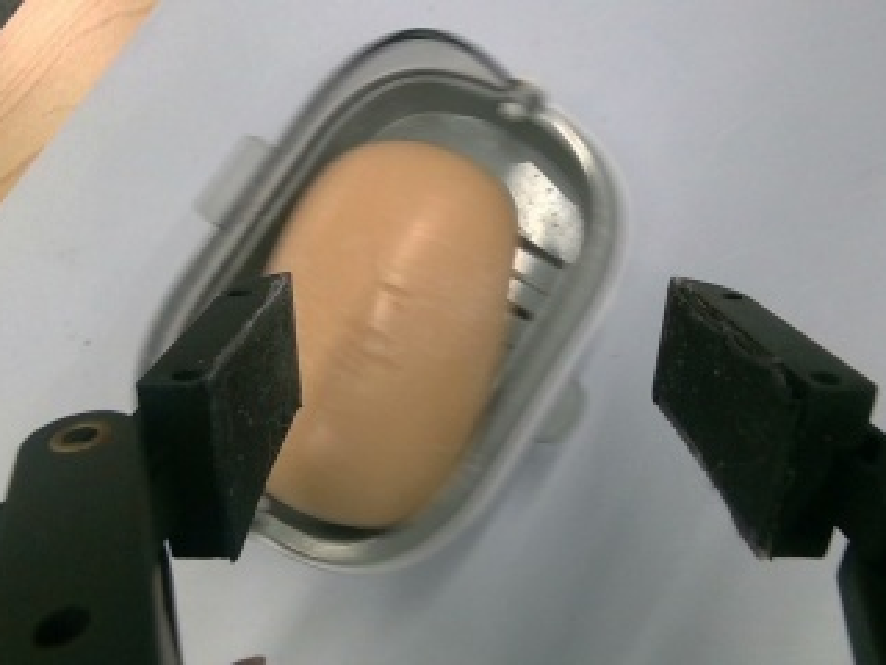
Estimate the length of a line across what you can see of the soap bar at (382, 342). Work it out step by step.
Physical size ≈ 10.7 cm
Endpoints: (363, 528), (404, 142)
Size in pixels = √((404 - 363)² + (528 - 142)²) = 388 px
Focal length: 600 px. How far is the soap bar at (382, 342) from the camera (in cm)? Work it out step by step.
Depth = focal length · physical size / size in pixels = 600 · 10.7 / 388 = 16.5 cm
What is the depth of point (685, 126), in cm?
20.1
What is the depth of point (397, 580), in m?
0.181
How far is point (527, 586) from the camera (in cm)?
18.0
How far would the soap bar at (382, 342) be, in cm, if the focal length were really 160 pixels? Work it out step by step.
Depth = focal length · physical size / size in pixels = 160 · 10.7 / 388 = 4.4 cm
